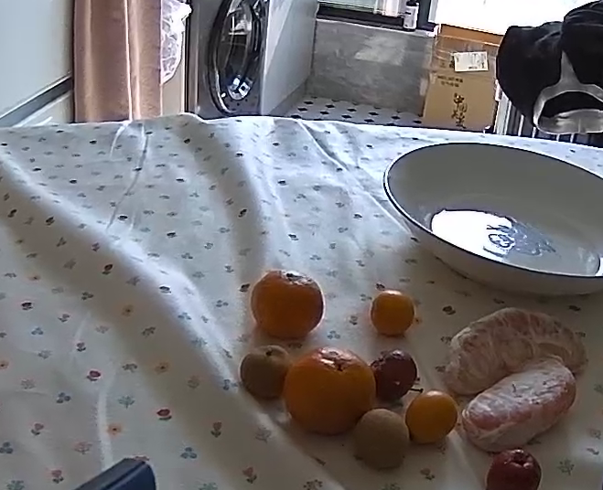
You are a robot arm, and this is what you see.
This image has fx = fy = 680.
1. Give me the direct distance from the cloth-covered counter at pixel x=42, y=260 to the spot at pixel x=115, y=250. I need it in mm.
55 mm
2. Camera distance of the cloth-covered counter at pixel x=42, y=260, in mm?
425 mm
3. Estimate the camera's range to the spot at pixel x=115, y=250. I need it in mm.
417 mm
